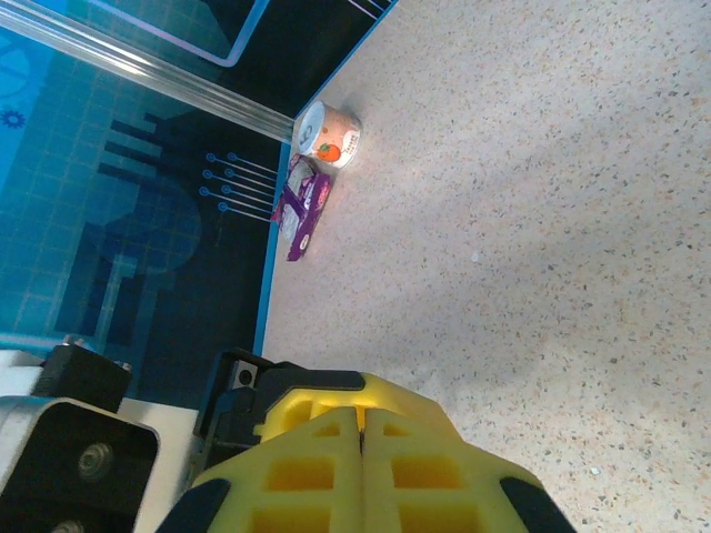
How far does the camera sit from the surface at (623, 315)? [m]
0.249 metres.
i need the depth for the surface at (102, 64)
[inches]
29.4 inches.
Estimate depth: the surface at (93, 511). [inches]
4.5 inches.
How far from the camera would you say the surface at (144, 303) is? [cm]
69.7 centimetres.
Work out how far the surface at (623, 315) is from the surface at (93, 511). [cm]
26.4 centimetres.
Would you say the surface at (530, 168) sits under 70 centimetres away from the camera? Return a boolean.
True
